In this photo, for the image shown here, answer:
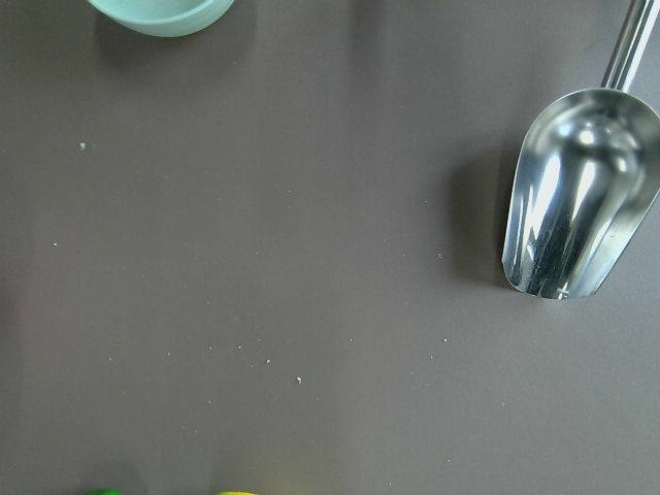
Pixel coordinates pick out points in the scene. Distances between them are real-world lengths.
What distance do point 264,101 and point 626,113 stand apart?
10.25 inches

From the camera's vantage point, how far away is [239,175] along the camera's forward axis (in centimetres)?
37.6

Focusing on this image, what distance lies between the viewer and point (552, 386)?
0.346 m

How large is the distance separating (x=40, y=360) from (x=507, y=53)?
17.19 inches

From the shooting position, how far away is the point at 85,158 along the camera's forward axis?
1.265 ft

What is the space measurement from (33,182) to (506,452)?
42.1 cm

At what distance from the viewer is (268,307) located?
0.364m

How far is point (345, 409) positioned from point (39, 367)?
24.0cm

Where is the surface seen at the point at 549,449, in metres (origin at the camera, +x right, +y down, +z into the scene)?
(0.156, 0.146, 0.342)

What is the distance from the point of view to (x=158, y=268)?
1.223 feet

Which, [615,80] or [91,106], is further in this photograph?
[91,106]

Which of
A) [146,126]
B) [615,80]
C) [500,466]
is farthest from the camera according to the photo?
[146,126]

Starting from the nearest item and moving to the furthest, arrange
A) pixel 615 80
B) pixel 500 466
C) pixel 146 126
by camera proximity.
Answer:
pixel 615 80 → pixel 500 466 → pixel 146 126

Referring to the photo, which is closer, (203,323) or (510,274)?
(510,274)

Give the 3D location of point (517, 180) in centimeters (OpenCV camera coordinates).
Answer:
(12.8, -4.5, 32.9)

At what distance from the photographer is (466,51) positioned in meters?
0.375

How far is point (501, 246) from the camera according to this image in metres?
0.358

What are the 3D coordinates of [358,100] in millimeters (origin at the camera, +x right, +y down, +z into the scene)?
(21, -115, 376)

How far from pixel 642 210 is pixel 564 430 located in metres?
0.163

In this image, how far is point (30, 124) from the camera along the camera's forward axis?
391 mm

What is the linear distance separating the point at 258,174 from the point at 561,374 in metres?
0.272

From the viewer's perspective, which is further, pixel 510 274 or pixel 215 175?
pixel 215 175

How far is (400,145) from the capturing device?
0.371 meters
